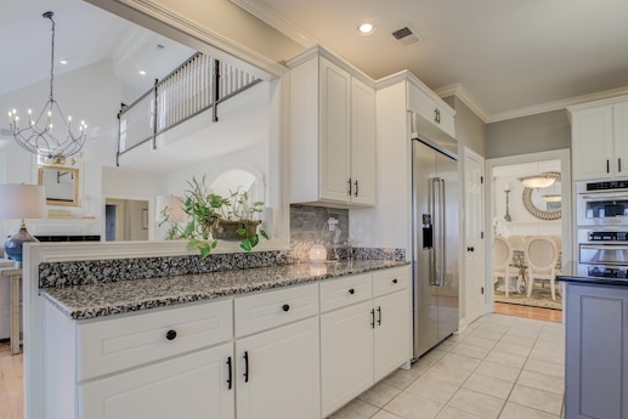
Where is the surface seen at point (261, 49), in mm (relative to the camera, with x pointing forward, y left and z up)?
(2373, 361, 1134)

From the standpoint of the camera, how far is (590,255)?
323 cm

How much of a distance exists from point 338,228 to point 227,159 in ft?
10.6

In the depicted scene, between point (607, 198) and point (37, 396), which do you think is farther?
point (607, 198)

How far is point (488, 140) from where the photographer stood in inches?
176

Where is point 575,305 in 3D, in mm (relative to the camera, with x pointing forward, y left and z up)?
(1635, -1438, -529)

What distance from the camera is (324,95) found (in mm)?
2339

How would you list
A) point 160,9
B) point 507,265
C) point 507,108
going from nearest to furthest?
point 160,9
point 507,108
point 507,265

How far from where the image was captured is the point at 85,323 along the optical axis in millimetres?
979

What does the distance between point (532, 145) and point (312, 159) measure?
344 cm

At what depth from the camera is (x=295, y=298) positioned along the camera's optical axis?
5.27 ft

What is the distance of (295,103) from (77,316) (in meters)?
1.94

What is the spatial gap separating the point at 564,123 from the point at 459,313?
2752 millimetres

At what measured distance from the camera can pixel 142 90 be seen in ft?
22.8

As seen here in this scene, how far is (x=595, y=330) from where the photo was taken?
5.13 feet

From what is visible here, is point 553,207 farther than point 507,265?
Yes

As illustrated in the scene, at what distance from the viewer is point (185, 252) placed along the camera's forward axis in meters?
1.85

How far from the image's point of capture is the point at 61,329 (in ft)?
3.81

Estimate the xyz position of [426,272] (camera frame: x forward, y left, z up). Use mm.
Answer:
(2686, -990, -555)

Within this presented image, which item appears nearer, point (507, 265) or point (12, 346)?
point (12, 346)

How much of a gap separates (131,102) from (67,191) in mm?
2288

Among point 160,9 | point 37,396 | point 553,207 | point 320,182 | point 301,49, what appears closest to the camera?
point 37,396

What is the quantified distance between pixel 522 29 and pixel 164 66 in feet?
18.4
